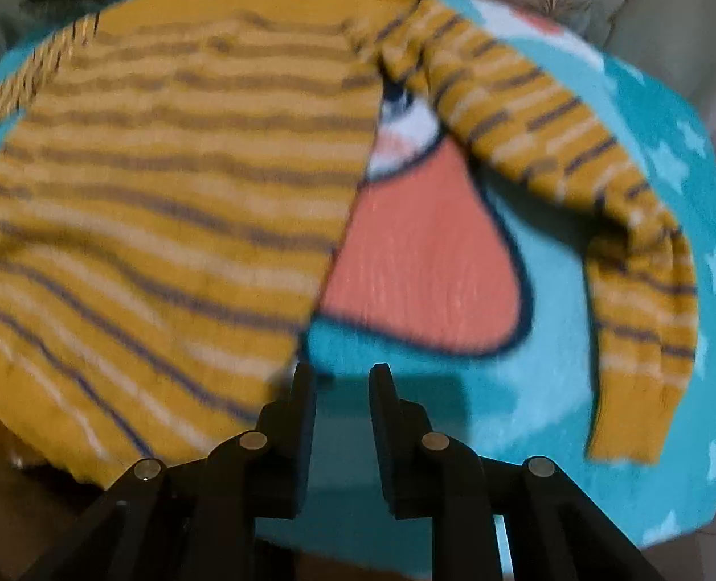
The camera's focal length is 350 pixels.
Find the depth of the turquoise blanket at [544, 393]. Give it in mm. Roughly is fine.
I'd estimate 175 mm.
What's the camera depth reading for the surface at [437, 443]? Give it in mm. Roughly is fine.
Estimated at 77 mm.
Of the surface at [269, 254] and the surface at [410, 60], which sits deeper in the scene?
It's the surface at [410, 60].
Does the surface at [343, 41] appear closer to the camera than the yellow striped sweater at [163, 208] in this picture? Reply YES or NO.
NO
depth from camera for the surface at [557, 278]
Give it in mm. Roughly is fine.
194 mm.
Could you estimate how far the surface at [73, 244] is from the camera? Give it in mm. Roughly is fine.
The depth is 191 mm.
